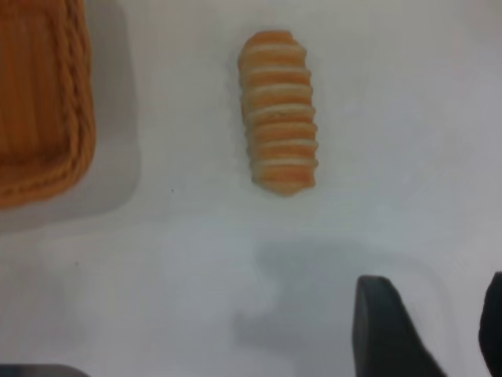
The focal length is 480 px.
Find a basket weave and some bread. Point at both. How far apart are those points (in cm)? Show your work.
Basket weave: pixel (48, 129), depth ≈ 42.0 cm
Bread: pixel (278, 109), depth ≈ 39.7 cm
Difference in the image plane ≈ 20.0 cm
Depth difference = 42.0 - 39.7 = 2.3 cm
Straight-line distance = √(difference in the image plane² + depth difference²) = √(20.0² + 2.3²) = 20.1 cm
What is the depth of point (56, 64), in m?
0.420
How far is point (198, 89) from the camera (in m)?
0.441
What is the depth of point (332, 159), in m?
0.437
